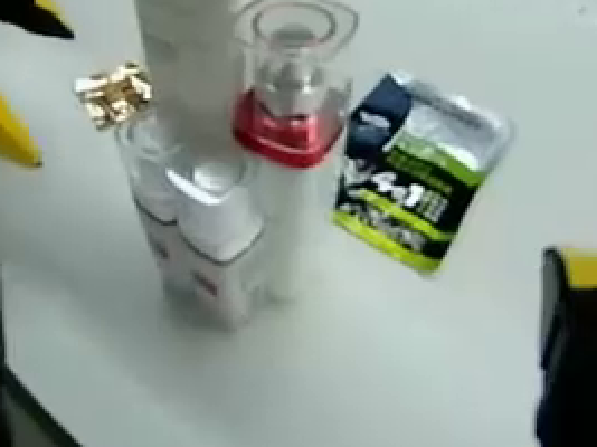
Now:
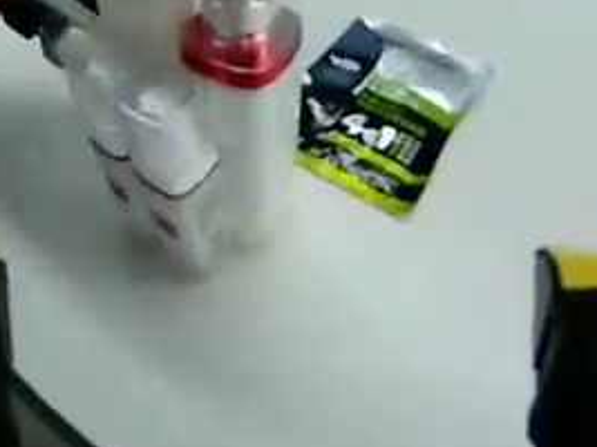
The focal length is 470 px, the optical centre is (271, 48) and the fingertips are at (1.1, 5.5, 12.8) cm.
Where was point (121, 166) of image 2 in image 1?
[166, 229]
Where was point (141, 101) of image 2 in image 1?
[198, 176]
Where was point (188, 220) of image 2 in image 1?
[231, 281]
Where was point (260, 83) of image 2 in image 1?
[309, 163]
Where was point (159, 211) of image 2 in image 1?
[202, 272]
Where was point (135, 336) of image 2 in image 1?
[165, 380]
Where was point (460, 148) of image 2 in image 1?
[485, 205]
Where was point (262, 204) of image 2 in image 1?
[297, 261]
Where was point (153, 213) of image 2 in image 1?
[195, 273]
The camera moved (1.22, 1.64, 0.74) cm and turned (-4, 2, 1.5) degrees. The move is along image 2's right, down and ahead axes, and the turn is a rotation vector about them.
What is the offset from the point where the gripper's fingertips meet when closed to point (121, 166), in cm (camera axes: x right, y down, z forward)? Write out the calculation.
Match in image 1: (166, 229)
Lens distortion: significant, but it mostly cancels in the depth
Without the rotation = (166, 229) rotated by (4, -2, -1.5) degrees = (156, 196)
Shift in x = 156 − 121 = 35 px
Pixels from centre = 156 − 271 = -115 px
Depth = (focal length × move right − pixels from centre × move ahead) ÷ shift = (470 × 1.22 − (-115) × 0.74) ÷ 35 = (573.4 − (-85.1)) ÷ 35 = 658.5 ÷ 35 = 18.8 cm
Right of the camera ≈ -6.4 cm
Down from the camera ≈ 5.0 cm
Offset = (right, down, depth) − fingertips = (-6.4, 5.0, 18.8) − (1.1, 5.5, 12.8) = (-7.5, -0.5, 6.0) cm
Between the fingers? no
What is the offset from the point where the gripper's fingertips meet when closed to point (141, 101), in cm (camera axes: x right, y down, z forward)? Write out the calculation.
Match in image 1: (198, 176)
Lens distortion: small
Without the rotation = (198, 176) rotated by (4, -2, -1.5) degrees = (185, 144)
Shift in x = 185 − 141 = 44 px
Pixels from centre = 185 − 271 = -86 px
Depth = (focal length × move right − pixels from centre × move ahead) ÷ shift = (470 × 1.22 − (-86) × 0.74) ÷ 44 = (573.4 − (-63.64)) ÷ 44 = 637.04 ÷ 44 = 14.5 cm
Right of the camera = (x − centre x) × depth ÷ focal length = (141 − 271) × 14.5 ÷ 470 = -4.0 cm
Down from the camera = (y − centre y) × depth ÷ focal length = (101 − 48) × 14.5 ÷ 470 = 1.6 cm
Offset = (right, down, depth) − fingertips = (-4.0, 1.6, 14.5) − (1.1, 5.5, 12.8) = (-5.1, -3.9, 1.7) cm
Between the fingers? no
